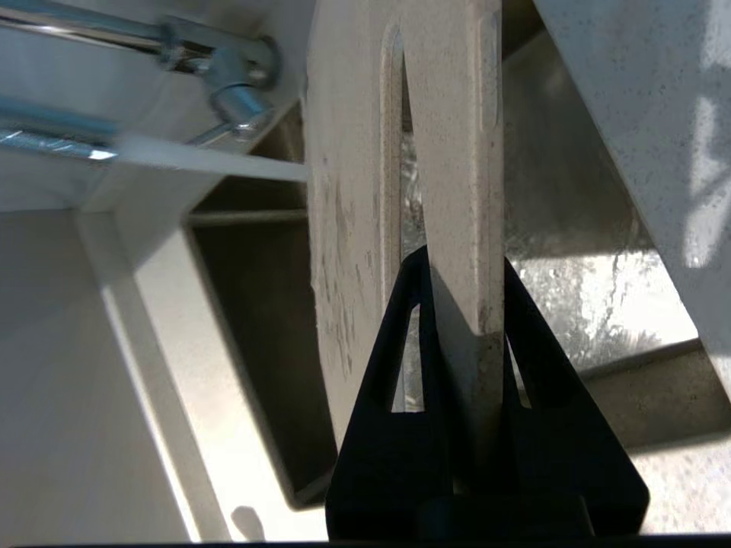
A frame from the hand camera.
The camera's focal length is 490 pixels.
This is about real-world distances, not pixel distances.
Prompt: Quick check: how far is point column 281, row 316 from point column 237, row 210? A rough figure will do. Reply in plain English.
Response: They're about 0.16 m apart.

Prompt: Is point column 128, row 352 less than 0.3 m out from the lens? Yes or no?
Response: no

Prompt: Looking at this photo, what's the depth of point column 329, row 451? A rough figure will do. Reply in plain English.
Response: 0.68 m.

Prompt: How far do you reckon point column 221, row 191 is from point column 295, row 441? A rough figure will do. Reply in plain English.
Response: Roughly 0.34 m in a straight line.

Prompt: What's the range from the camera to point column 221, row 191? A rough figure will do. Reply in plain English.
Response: 0.66 m, roughly.

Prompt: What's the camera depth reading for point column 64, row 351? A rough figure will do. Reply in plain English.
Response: About 0.70 m from the camera.

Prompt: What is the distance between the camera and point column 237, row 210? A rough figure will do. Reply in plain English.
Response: It's about 0.70 m away.

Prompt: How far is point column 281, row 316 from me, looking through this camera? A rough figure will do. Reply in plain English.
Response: Around 0.72 m.

